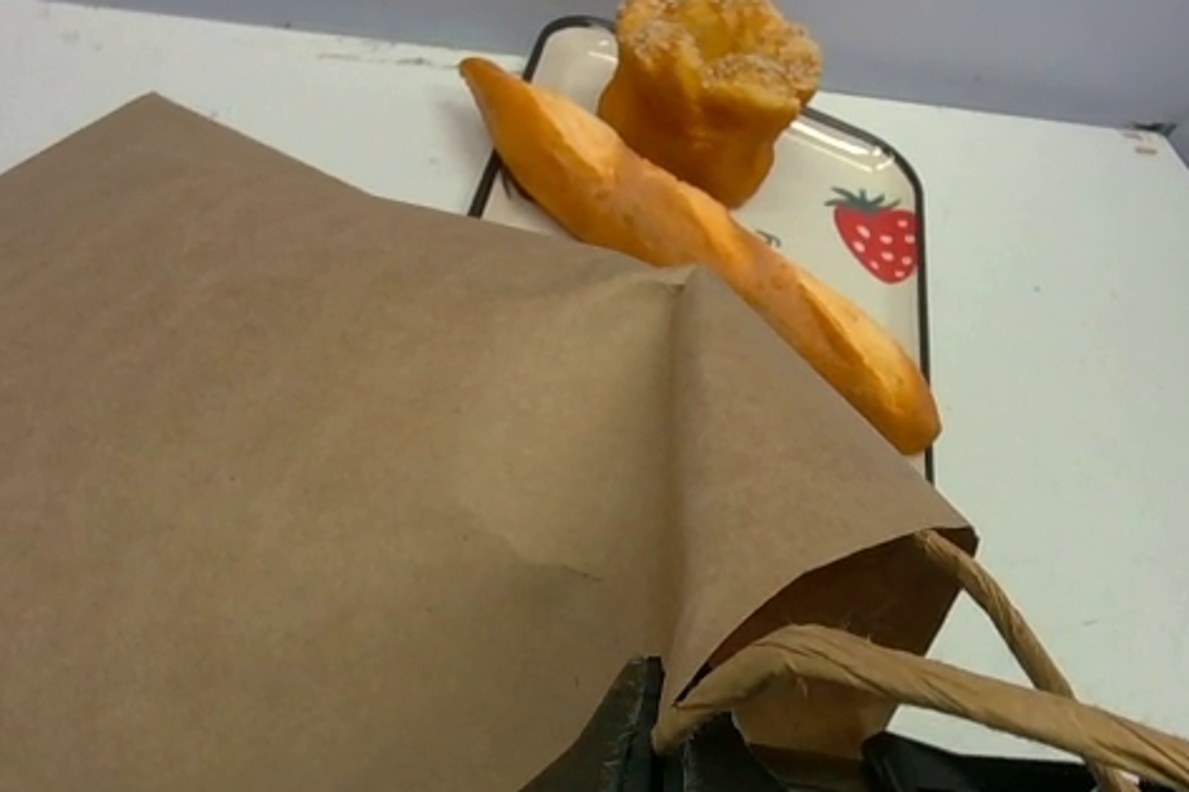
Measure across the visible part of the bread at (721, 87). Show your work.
Real size ≈ 10.3 cm
Edge pixels: (617, 27), (785, 124)
Size in pixels = √((785 − 617)² + (124 − 27)²) = 194 px
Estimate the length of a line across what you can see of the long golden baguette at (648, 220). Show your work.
Real size ≈ 29.9 cm
Edge pixels: (476, 99), (938, 424)
Size in pixels = √((938 − 476)² + (424 − 99)²) = 565 px
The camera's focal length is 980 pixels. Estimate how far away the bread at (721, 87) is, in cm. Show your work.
Distance from the camera = focal length × real size ÷ size in pixels = 980 × 10.3 ÷ 194 = 52.0 cm
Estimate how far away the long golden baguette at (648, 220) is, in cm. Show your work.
Distance from the camera = focal length × real size ÷ size in pixels = 980 × 29.9 ÷ 565 = 51.9 cm
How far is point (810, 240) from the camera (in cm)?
60.6
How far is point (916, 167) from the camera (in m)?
0.705
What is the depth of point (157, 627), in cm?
26.6
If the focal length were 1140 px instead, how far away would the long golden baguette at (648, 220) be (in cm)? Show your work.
Distance from the camera = focal length × real size ÷ size in pixels = 1140 × 29.9 ÷ 565 = 60.3 cm
